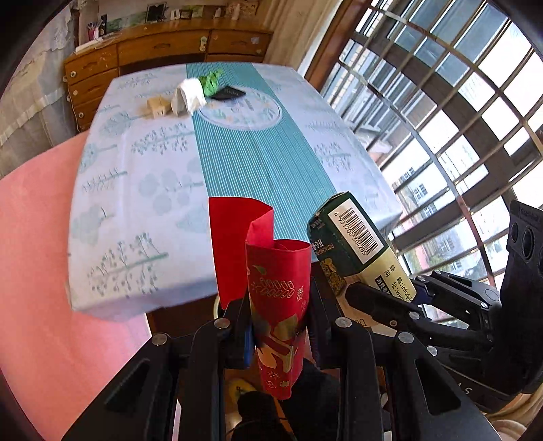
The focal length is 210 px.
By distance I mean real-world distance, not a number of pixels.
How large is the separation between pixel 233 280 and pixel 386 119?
895 millimetres

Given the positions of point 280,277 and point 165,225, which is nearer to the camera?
point 280,277

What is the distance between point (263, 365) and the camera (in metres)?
0.094

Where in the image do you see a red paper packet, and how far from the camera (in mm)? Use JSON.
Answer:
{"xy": [278, 305], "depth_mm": 79}

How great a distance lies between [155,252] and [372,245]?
253 mm

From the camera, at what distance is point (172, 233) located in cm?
25.8

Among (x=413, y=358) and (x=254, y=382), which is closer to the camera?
(x=413, y=358)

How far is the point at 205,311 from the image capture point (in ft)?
2.547

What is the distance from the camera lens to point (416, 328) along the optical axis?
7.8 centimetres

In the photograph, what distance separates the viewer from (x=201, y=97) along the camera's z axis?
1.145 ft

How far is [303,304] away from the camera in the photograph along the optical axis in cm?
8.5

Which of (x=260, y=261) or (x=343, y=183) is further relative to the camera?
(x=343, y=183)

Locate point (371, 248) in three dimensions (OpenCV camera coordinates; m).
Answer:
(0.061, 0.010, 0.131)

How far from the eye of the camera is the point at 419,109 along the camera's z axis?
1.785ft

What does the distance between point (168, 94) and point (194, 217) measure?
365mm

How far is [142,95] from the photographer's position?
0.352 m

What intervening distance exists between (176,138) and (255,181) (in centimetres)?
17.8

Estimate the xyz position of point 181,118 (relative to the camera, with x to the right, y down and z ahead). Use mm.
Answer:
(-206, -237, 349)
